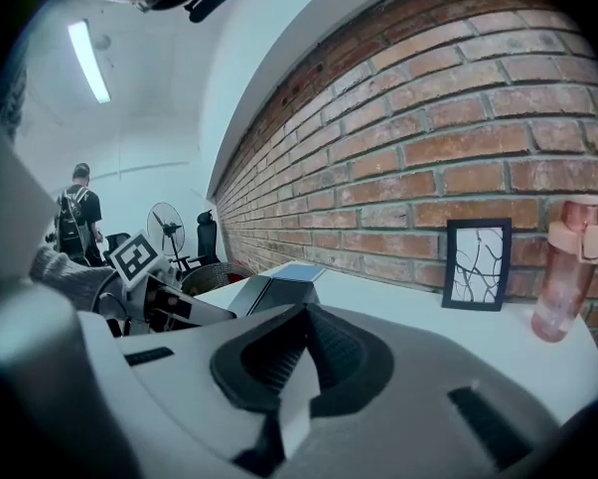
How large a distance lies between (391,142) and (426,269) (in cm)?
26.2

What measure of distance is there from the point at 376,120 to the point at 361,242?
0.924ft

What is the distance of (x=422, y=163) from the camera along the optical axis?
7.86 inches

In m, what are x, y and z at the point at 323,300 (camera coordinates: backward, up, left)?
(-0.328, -0.140, -0.054)

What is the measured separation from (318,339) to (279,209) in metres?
0.582

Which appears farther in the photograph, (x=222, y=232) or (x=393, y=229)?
(x=222, y=232)

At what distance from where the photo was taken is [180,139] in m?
1.975

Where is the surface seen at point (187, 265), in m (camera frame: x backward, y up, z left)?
(-1.697, -0.355, 1.444)

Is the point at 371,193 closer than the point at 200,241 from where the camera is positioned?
Yes

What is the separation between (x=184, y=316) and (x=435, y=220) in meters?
0.405

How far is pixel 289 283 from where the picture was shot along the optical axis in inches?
8.46

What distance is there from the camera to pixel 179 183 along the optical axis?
205.3 centimetres

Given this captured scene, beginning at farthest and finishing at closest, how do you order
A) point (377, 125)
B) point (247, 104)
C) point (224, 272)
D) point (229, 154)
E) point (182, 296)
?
1. point (224, 272)
2. point (229, 154)
3. point (247, 104)
4. point (377, 125)
5. point (182, 296)

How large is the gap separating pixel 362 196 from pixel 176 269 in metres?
0.390

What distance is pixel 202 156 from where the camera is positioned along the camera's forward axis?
1733mm

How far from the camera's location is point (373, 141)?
0.847 feet

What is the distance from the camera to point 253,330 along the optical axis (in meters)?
0.074

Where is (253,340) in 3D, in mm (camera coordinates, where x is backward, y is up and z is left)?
(-65, -49, 22)

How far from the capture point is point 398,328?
0.216 feet

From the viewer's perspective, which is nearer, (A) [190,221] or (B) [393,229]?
(B) [393,229]

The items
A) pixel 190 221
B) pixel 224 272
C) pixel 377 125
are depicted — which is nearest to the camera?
pixel 377 125

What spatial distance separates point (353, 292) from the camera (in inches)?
12.92

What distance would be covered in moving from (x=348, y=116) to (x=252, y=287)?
0.419 meters
